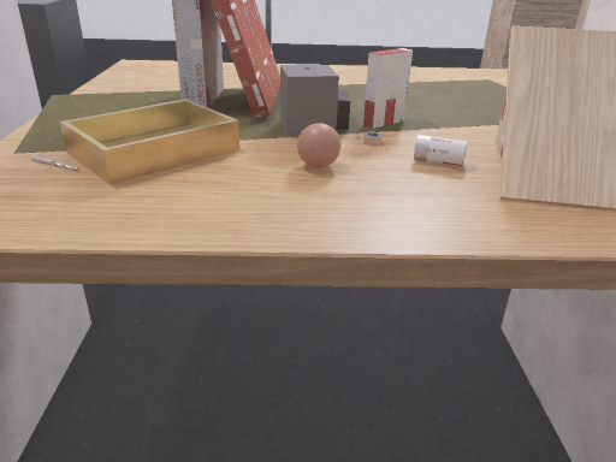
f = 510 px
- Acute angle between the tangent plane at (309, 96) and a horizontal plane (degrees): 90°
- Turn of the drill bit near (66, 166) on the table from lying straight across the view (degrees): 24°
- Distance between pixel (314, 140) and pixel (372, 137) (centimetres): 10.7cm
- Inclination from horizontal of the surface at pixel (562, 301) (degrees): 90°
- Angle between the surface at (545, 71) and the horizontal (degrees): 47°
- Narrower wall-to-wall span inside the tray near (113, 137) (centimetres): 9.3cm
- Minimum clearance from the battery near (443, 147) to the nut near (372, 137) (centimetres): 4.5cm
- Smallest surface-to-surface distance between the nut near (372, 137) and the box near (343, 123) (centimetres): 4.2cm
